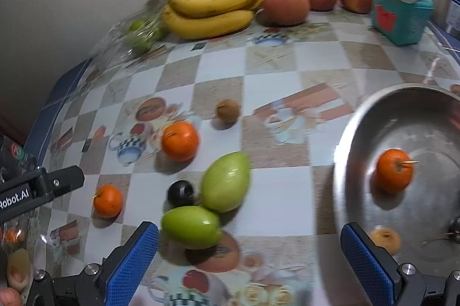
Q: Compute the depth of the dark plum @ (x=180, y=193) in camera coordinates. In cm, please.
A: Around 18.0 cm.
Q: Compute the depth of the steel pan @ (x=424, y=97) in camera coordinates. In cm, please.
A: Around 16.0 cm.
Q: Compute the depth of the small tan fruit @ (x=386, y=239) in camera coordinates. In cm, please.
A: Around 12.8 cm.
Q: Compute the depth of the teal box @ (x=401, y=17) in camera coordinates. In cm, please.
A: Around 18.3 cm.
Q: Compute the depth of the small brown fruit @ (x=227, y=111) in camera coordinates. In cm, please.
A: Around 20.7 cm.
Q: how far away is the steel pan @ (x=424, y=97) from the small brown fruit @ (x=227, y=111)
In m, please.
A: Around 0.211 m.
